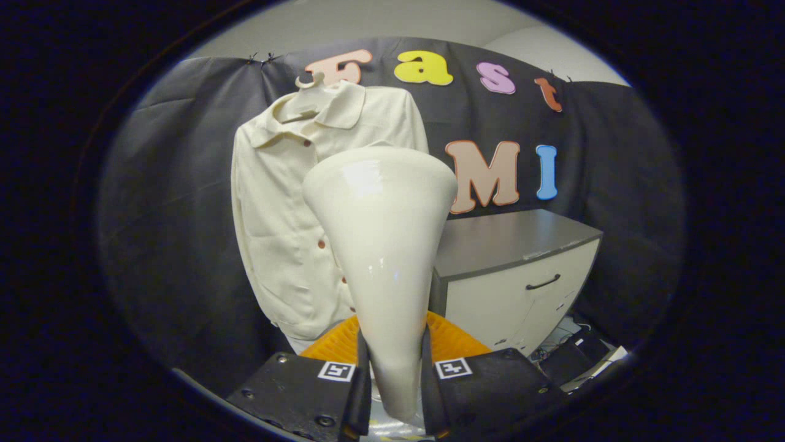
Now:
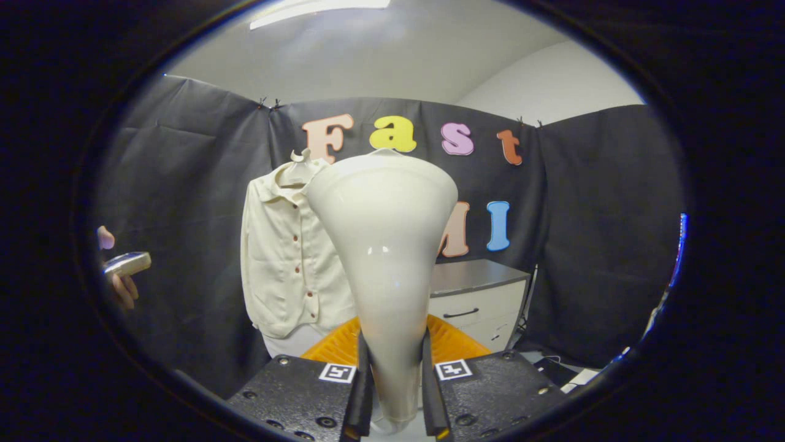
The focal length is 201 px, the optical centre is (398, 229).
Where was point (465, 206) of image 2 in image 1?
[515, 147]
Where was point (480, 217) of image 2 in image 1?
[529, 161]
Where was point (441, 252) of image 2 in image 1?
[491, 200]
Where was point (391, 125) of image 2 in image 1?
[419, 59]
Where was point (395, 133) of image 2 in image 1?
[425, 66]
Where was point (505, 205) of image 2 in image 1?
[553, 150]
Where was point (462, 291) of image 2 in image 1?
[551, 255]
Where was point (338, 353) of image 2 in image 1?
on the gripper
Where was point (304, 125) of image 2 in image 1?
[308, 66]
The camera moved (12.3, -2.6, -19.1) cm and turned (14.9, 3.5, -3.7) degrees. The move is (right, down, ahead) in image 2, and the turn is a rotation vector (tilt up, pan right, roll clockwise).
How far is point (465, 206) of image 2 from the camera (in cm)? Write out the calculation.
Match in image 1: (515, 147)
Lens distortion: too large to triangulate
Depth by eye ≈ 95.6 cm
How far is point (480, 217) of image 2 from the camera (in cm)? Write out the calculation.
Match in image 1: (529, 161)
Lens distortion: too large to triangulate
Depth by eye ≈ 97.8 cm
